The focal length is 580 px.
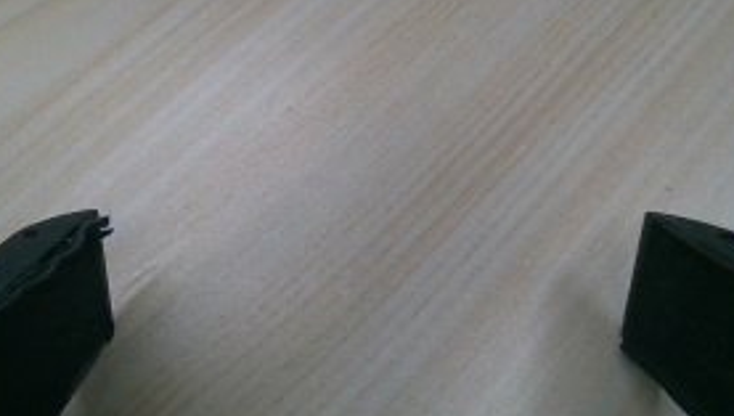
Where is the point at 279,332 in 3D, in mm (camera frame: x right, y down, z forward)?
(-15, 21, 98)

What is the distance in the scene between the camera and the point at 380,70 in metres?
0.126

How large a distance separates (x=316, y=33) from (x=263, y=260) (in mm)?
56

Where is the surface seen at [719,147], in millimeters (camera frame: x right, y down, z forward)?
(71, -12, 124)

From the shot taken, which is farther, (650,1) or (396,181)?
(650,1)

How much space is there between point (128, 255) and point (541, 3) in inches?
4.27

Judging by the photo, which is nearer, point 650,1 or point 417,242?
point 417,242

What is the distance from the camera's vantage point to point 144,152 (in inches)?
4.40

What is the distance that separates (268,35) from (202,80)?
0.062 ft

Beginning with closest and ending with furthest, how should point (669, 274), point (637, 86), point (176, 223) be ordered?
point (669, 274)
point (176, 223)
point (637, 86)

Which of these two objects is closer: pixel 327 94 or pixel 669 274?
pixel 669 274

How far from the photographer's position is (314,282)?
103 millimetres

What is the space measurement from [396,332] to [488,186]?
3.5cm

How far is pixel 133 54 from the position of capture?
123 millimetres

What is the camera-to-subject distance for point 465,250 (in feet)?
0.355

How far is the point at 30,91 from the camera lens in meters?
0.116

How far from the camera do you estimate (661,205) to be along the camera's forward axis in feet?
0.381

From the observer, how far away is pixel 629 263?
0.361 ft

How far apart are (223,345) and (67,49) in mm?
77

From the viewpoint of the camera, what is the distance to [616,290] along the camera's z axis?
0.352ft

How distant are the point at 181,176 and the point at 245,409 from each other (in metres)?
0.046

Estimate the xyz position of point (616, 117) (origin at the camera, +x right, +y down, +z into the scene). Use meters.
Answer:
(0.052, -0.019, 0.125)

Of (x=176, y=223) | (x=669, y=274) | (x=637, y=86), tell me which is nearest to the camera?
(x=669, y=274)
